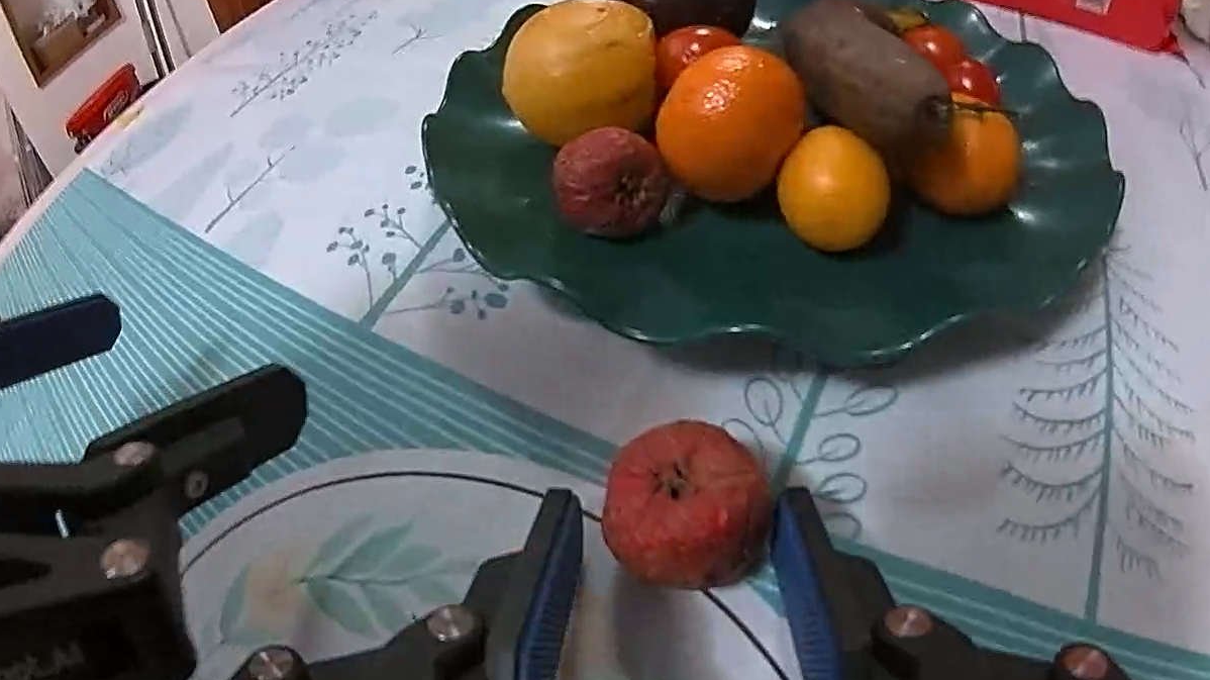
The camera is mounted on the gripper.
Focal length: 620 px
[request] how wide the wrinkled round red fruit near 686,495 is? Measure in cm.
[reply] 3.1
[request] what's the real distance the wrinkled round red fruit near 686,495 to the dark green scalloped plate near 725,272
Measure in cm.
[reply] 7.3
